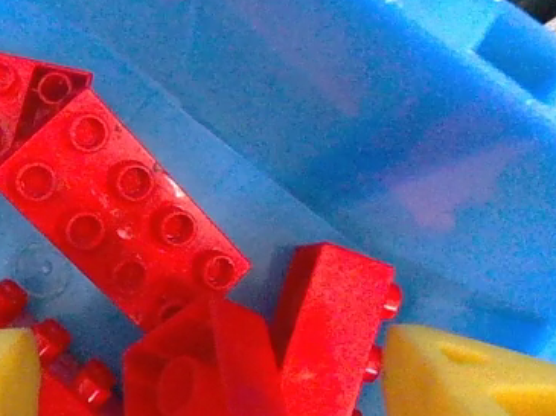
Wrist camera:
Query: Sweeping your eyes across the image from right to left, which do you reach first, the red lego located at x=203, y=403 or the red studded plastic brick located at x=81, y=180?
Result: The red lego.
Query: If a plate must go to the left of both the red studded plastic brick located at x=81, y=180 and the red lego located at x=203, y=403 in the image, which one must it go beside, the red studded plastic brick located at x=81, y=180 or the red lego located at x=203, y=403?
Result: The red studded plastic brick.
